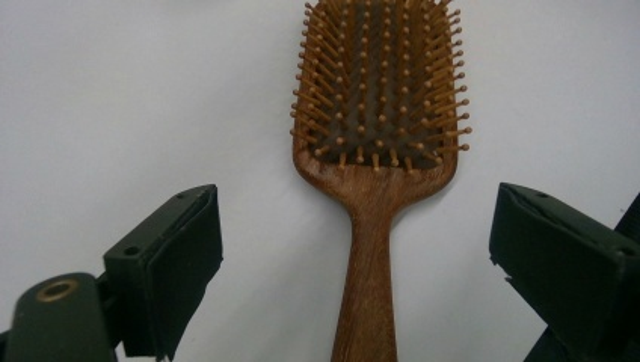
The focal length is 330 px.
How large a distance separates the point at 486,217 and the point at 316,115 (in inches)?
3.89

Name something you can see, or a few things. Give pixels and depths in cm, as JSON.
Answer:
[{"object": "brush handle", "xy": [367, 287], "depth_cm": 13.8}]

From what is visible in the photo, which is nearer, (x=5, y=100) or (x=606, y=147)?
(x=606, y=147)

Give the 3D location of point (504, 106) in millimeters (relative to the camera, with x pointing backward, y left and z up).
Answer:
(-185, -104, 42)

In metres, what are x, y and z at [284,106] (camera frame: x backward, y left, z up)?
(-0.189, 0.021, 0.043)

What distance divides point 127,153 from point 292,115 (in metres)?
0.10

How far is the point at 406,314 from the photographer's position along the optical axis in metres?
0.15

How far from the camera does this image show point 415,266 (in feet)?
0.51

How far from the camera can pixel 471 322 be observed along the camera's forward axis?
146 mm

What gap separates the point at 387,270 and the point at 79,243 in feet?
0.50

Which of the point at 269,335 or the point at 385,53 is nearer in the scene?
the point at 269,335

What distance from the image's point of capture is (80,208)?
0.559ft

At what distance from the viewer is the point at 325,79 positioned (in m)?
0.17

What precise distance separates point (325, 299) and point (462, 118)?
11.3 centimetres

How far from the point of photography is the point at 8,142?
0.18 m

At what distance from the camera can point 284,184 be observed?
0.564 ft

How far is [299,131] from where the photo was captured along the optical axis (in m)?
0.16

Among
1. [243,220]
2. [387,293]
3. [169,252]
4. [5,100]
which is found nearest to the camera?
[169,252]
